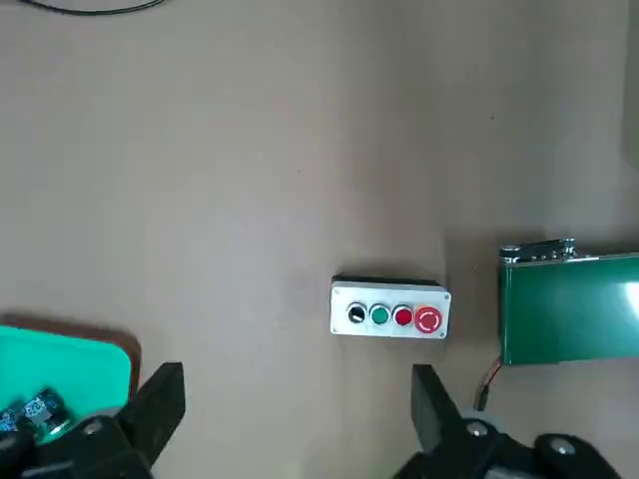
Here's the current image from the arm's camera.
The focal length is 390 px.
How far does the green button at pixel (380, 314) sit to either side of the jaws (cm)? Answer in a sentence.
The lateral shift required before the jaws line up with the green button at pixel (380, 314) is 8.6 cm right.
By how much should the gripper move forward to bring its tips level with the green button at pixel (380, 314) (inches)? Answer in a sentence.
The approach-axis offset between the TCP and the green button at pixel (380, 314) is 15.1 in.
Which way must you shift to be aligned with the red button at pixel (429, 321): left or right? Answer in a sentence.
Relative to the gripper, the red button at pixel (429, 321) is on the right.
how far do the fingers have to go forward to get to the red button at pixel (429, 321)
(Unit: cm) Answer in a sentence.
The fingertips would come level with the red button at pixel (429, 321) after a forward move of 37.4 cm.
